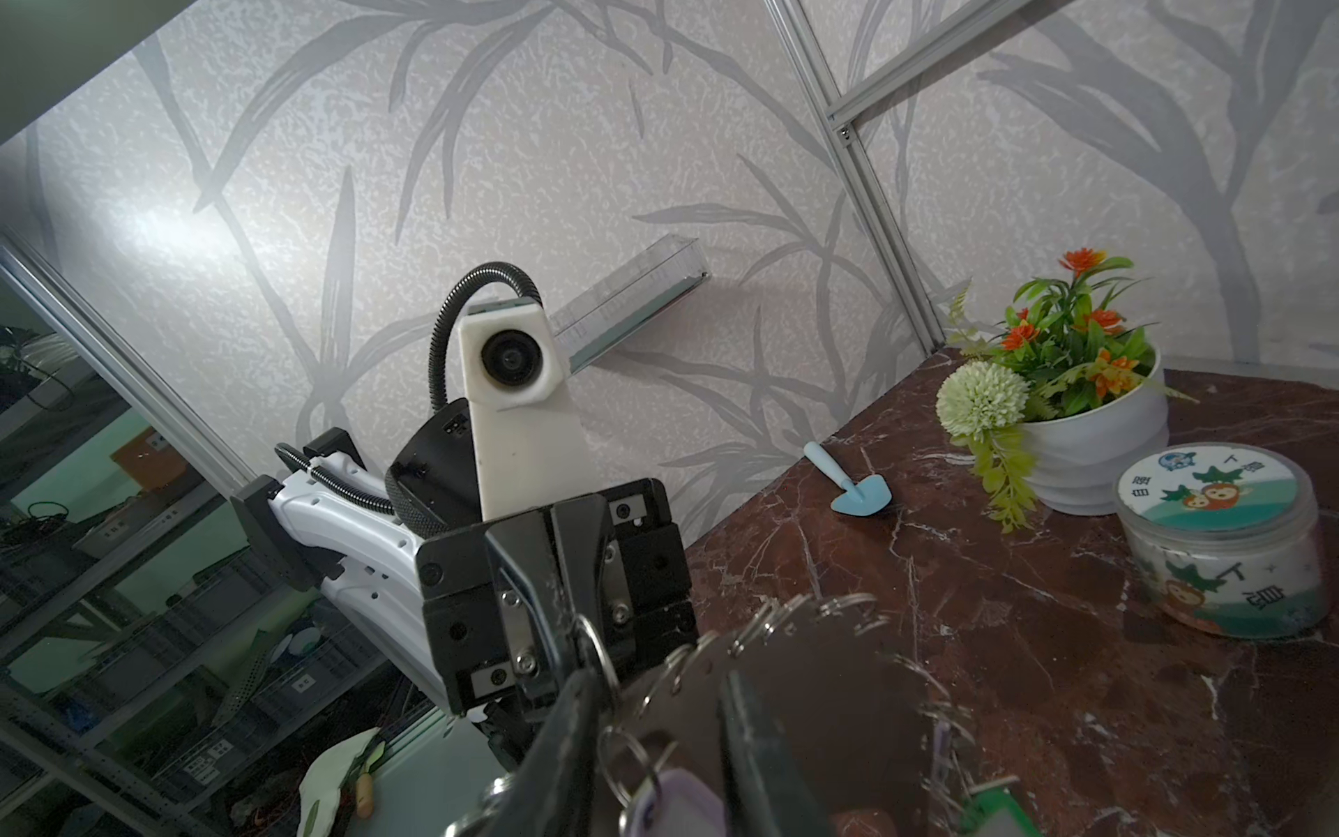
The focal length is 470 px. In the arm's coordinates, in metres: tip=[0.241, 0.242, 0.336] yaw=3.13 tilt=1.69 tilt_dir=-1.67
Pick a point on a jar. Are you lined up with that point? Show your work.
Jar: at (1201, 538)
Spot straight below the gripper: (701, 762)
Error right in the picture ≈ 0.243 m
Error up in the picture ≈ 0.169 m
Picture right, in the arm's axes = (cos(yaw), sin(yaw)) = (cos(3.13), sin(3.13)) = (-1.000, 0.012)
Picture up, in the arm's axes = (-sin(yaw), cos(yaw)) = (-0.012, -1.000)
Move = error right × picture right + error up × picture up = 0.243 × (-1.000, 0.012) + 0.169 × (-0.012, -1.000) = (-0.245, -0.166) m
Goal = tip + move = (0.241, 0.242) + (-0.245, -0.166) = (-0.004, 0.076) m
Distance to move = √((-0.245)² + (-0.166)²) = 0.296 m
Lined up (within 0.02 m)? 0.296 ≥ 0.02, so no
